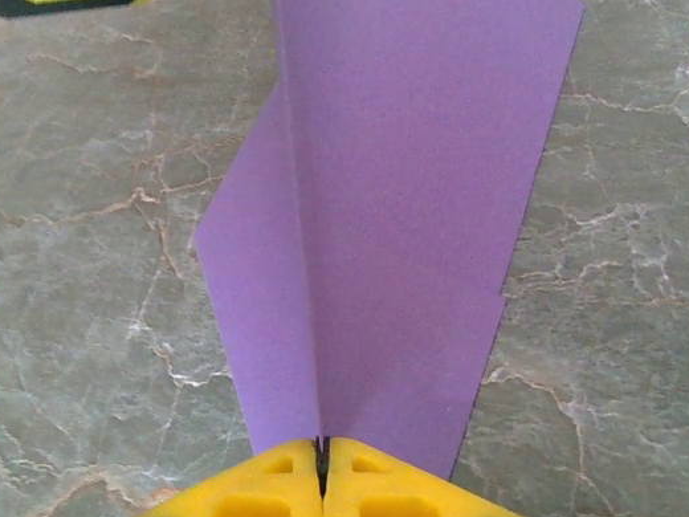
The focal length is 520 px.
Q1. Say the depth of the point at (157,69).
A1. roughly 21.6 cm

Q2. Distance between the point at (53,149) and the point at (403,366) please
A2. roughly 18.1 cm

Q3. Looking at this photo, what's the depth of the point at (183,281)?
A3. roughly 15.5 cm

